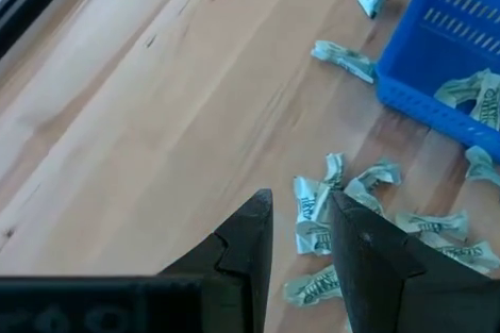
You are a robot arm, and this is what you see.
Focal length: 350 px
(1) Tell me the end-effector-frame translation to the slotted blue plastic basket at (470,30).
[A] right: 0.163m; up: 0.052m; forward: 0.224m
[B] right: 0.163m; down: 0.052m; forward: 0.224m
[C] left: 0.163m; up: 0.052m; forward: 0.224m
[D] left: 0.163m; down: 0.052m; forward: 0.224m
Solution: [A] right: 0.163m; up: 0.052m; forward: 0.224m
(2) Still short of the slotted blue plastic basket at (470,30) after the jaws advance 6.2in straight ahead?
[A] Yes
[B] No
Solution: [A] Yes
